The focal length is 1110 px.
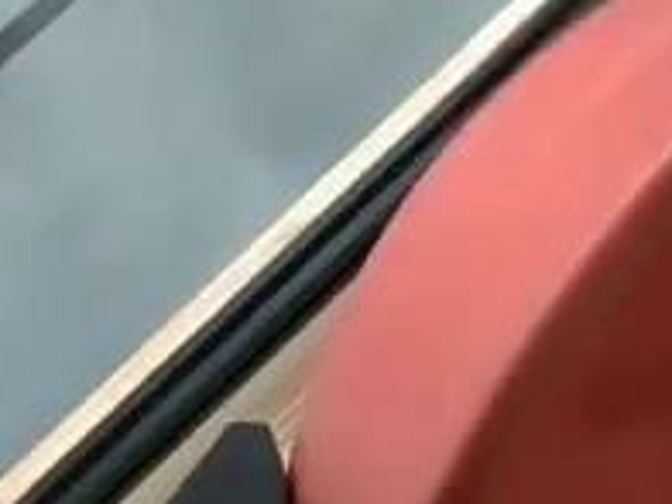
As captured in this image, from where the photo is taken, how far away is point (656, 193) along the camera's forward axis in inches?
2.78

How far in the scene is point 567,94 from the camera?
0.297 feet

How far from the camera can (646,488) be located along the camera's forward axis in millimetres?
138

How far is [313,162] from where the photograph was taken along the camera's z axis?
159.4 centimetres

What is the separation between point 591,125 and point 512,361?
0.82 inches

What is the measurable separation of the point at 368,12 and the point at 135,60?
393 mm

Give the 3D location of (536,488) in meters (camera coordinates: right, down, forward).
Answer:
(0.023, 0.027, 0.130)

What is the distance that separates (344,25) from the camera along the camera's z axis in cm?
171.2

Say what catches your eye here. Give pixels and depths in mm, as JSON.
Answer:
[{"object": "outer wall", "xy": [423, 375], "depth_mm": 81}]

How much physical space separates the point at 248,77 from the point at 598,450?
1622 millimetres

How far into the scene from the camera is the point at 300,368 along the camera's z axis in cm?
42.0

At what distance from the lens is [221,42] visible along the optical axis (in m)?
1.774

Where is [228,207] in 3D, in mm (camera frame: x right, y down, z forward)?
(-161, -64, 1602)

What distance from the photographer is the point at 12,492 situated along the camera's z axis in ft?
1.353
